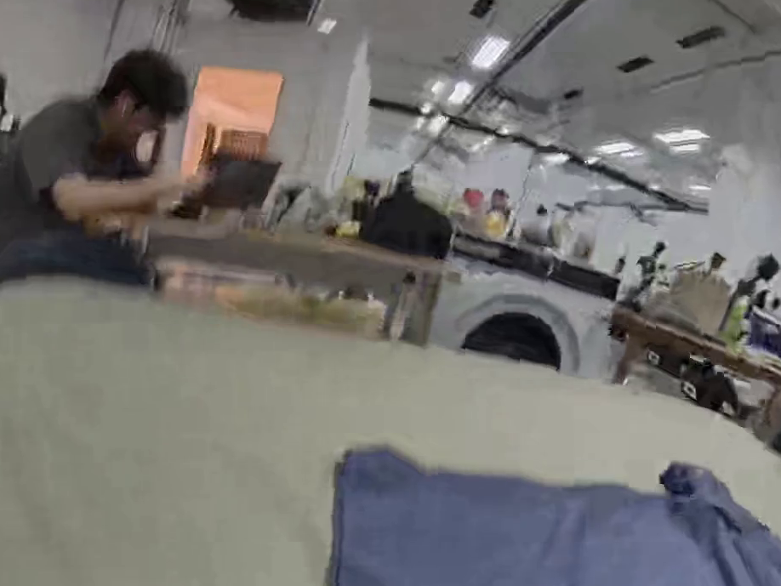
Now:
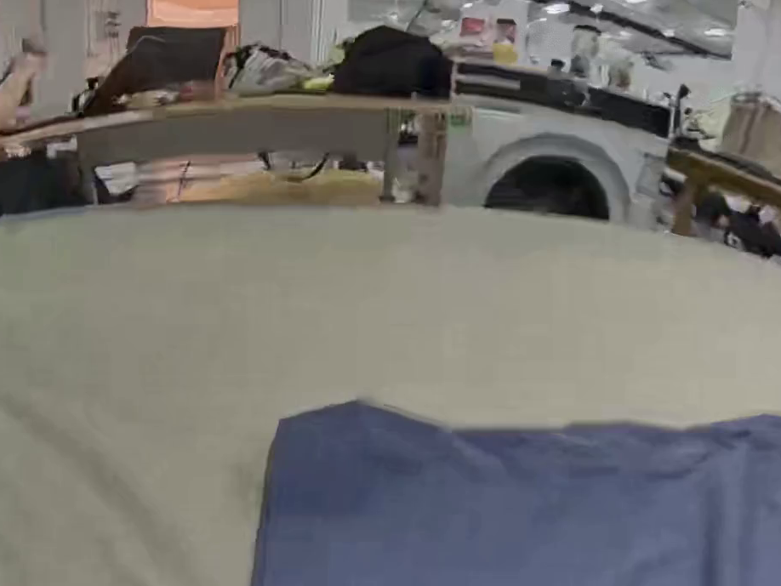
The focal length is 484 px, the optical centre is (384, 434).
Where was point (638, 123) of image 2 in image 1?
[591, 290]
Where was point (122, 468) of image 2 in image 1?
[259, 458]
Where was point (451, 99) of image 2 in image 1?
[447, 260]
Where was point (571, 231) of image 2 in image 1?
[528, 371]
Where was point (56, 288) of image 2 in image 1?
[172, 354]
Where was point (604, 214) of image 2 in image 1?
[556, 363]
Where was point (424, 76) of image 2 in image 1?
[430, 239]
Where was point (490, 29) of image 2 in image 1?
[486, 201]
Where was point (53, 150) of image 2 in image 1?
[126, 237]
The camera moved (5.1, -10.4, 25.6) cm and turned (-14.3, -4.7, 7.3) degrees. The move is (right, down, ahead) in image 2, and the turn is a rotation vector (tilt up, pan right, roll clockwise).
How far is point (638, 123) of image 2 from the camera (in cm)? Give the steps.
Same point in image 1: (591, 290)
Lens distortion: too large to triangulate
Depth by eye ≈ 94.3 cm
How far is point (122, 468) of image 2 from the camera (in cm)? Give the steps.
Same point in image 1: (259, 458)
Lens distortion: too large to triangulate
Depth by eye ≈ 24.3 cm
